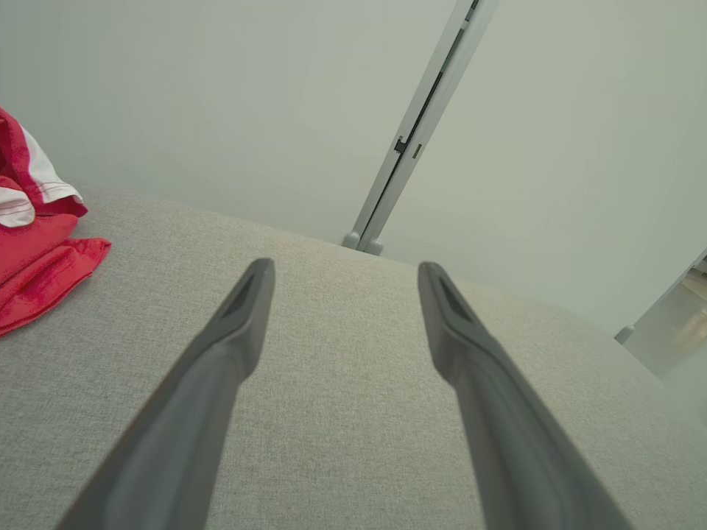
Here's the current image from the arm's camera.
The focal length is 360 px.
closer to viewer the spot at pixel (x=602, y=46) vs the spot at pixel (x=282, y=398): The spot at pixel (x=282, y=398).
the spot at pixel (x=319, y=324) range from camera: 367 millimetres.
distance between the spot at pixel (x=611, y=179) and the spot at pixel (x=602, y=46): 339 millimetres.
depth of the spot at pixel (x=611, y=179): 950 millimetres.
distance from camera to the spot at pixel (x=556, y=319): 659 millimetres.
the spot at pixel (x=180, y=213) depth from viewpoint: 439 millimetres.
the spot at pixel (x=372, y=380) camera distance: 333 millimetres.
the spot at pixel (x=282, y=398) distance from the spot at pixel (x=180, y=213): 282 millimetres.
